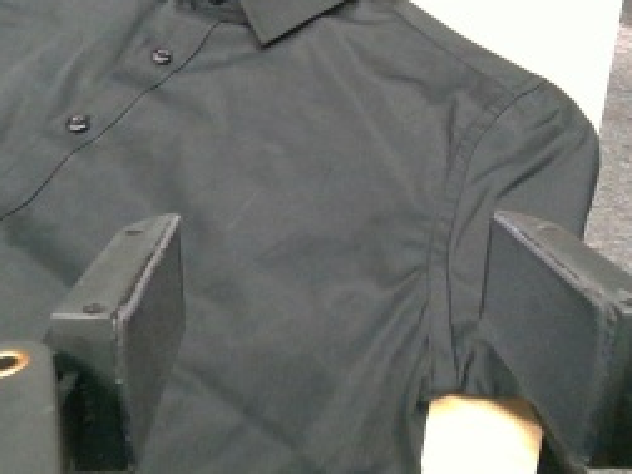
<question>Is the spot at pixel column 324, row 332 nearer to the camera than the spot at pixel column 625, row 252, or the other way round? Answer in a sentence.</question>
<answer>In this photo, of the spot at pixel column 625, row 252 and the spot at pixel column 324, row 332, the one closer to the camera is the spot at pixel column 324, row 332.</answer>
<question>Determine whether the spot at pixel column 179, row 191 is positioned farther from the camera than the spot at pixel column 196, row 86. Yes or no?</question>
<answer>no</answer>
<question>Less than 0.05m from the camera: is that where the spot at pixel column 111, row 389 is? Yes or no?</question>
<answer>no</answer>
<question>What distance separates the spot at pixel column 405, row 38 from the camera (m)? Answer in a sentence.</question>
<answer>The estimated depth of the spot at pixel column 405, row 38 from the camera is 0.346m.</answer>
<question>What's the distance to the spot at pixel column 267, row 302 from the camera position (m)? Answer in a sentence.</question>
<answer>The spot at pixel column 267, row 302 appears at a camera distance of 0.230m.</answer>
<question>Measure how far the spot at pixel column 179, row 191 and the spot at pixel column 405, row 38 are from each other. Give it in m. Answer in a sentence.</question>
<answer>The straight-line distance between the spot at pixel column 179, row 191 and the spot at pixel column 405, row 38 is 0.184m.</answer>
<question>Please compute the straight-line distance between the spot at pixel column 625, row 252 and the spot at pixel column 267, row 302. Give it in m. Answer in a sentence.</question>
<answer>As the crow flies, the spot at pixel column 625, row 252 to the spot at pixel column 267, row 302 is 1.066m.</answer>
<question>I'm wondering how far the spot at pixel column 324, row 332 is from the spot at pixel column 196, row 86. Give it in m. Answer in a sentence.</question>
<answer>The spot at pixel column 196, row 86 and the spot at pixel column 324, row 332 sit about 0.162m from each other.</answer>
